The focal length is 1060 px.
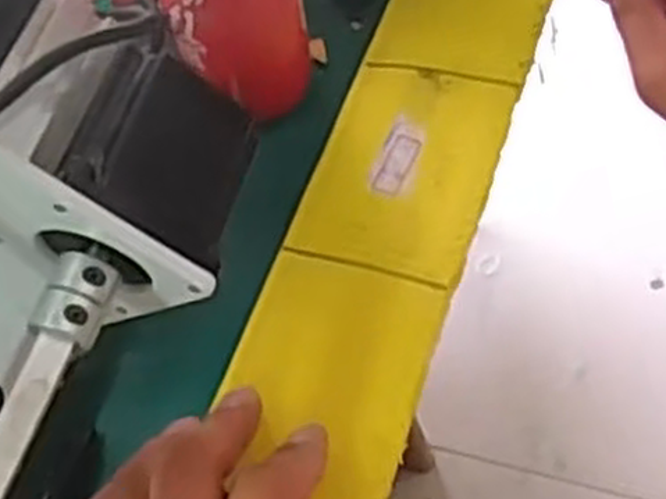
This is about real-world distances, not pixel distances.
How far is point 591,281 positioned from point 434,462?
0.309m

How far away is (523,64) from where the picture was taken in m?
0.488

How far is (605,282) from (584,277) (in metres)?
0.026

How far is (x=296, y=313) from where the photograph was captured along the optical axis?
43.8 centimetres

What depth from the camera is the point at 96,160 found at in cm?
31.0

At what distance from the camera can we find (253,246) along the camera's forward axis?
1.610 feet

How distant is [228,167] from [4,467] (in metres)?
0.112

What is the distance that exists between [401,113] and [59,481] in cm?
21.3

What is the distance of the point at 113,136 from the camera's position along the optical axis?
316mm

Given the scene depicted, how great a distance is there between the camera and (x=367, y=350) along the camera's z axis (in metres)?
0.428

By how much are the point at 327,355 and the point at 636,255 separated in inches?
36.15

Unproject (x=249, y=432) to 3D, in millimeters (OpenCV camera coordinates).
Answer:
(-31, 68, 398)

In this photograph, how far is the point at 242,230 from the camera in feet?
1.618

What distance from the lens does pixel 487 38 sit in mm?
495

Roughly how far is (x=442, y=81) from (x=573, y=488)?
756 mm

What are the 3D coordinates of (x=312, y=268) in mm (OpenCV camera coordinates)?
(-8, 8, 445)

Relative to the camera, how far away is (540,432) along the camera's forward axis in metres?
1.185

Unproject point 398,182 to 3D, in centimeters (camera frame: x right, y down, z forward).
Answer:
(2.9, -2.9, 46.2)
